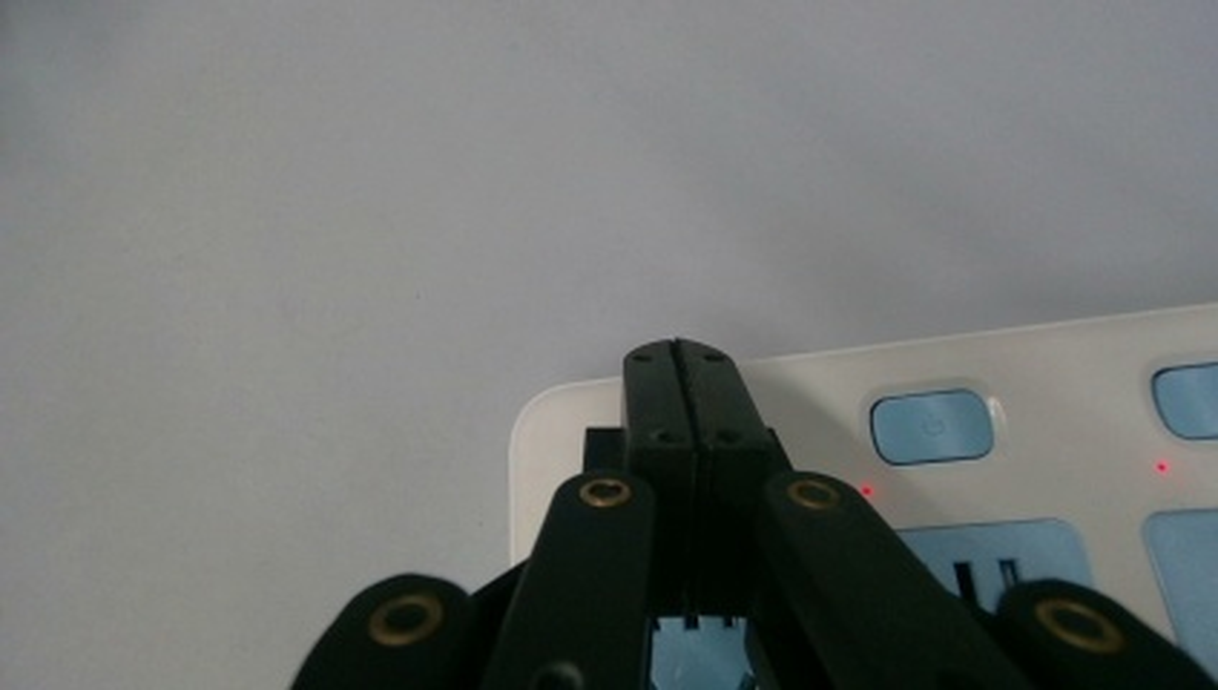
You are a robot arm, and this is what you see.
<question>Looking at the picture, what's the actual width of the blue button near (932, 426)?</question>
<answer>1.0cm.</answer>
<question>I'd like the real length of the blue button near (932, 426), please.</question>
<answer>1.7cm.</answer>
